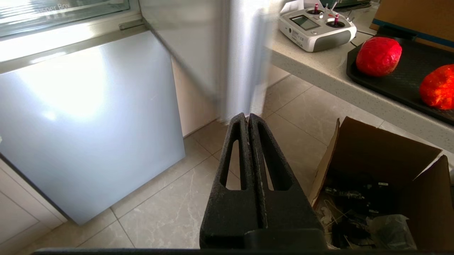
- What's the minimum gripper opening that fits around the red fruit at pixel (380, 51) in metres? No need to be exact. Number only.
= 0.08
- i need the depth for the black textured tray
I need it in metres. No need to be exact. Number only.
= 0.58
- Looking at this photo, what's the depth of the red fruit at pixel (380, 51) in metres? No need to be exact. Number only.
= 0.46
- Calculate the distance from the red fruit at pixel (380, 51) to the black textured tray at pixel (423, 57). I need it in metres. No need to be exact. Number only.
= 0.22
